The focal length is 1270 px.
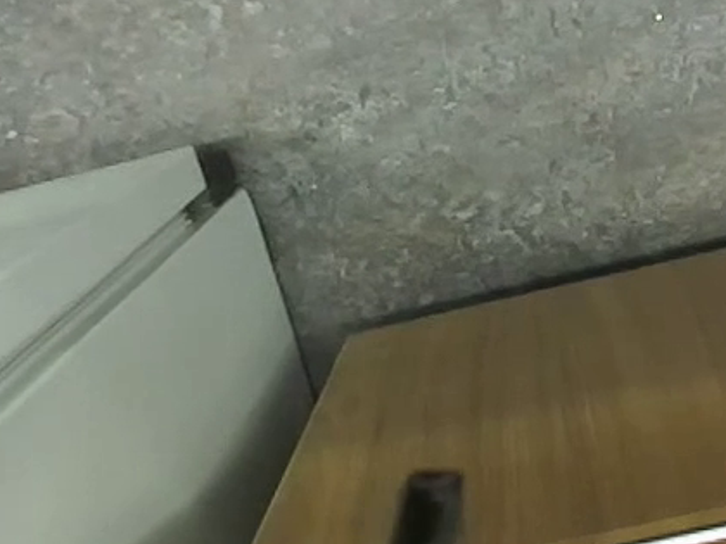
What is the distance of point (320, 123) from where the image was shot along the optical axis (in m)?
1.196

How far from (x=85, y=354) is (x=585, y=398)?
302 millimetres

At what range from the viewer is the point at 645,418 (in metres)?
0.731

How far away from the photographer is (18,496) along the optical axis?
0.640m

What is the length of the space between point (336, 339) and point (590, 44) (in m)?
0.370

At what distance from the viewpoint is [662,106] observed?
1.145 metres

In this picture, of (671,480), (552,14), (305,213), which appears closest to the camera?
(671,480)

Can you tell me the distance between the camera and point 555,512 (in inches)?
25.43

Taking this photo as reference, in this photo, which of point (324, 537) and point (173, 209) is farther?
point (173, 209)

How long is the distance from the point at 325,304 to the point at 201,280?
10.04 inches

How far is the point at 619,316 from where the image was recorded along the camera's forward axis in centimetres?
94.3

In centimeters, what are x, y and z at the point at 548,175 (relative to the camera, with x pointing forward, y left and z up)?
(117.5, -17.4, 9.0)

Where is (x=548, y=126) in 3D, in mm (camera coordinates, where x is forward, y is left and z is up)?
(1165, -172, 134)

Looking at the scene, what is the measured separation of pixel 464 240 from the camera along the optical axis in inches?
47.30

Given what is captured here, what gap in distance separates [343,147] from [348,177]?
28mm

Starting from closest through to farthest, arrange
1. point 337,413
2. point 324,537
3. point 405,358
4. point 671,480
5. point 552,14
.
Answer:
point 671,480 → point 324,537 → point 337,413 → point 405,358 → point 552,14

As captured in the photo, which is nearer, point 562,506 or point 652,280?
point 562,506

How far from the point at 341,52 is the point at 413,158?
114 millimetres

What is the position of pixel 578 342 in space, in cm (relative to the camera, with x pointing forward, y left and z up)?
(90.8, -15.6, -5.1)

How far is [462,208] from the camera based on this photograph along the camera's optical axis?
1.195 meters

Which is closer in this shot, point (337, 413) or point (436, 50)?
point (337, 413)

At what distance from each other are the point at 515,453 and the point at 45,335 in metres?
0.271

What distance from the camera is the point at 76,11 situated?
1.207 m
